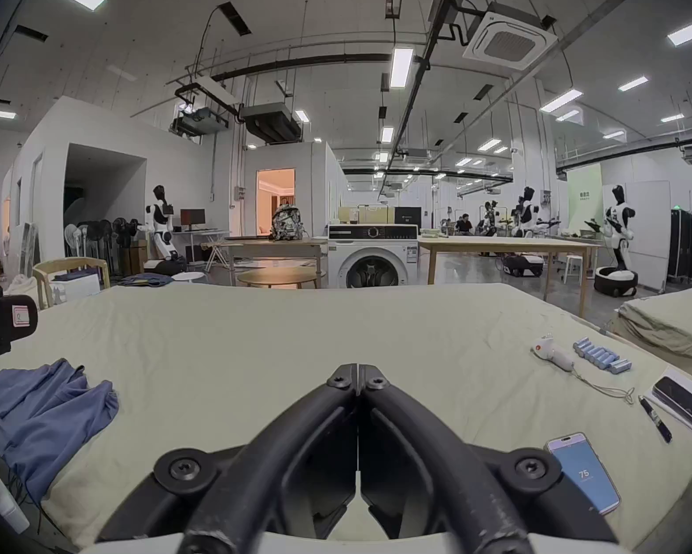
Question: Quick one: depth of the spot at pixel 517,283 in metres?
Answer: 3.39 meters.

Question: Please report the distance between the lens and the spot at pixel 197,363. (in metres)
Answer: 0.49 meters.

Question: Distance of the spot at pixel 151,283 from the lens in metres?
Answer: 1.01 meters.

Question: From the viewpoint of this shot, is the spot at pixel 222,232 under 8 meters away?
Answer: Yes.

Question: Please report the distance between the lens and the spot at pixel 527,282. (in metres)
Answer: 3.32 meters.

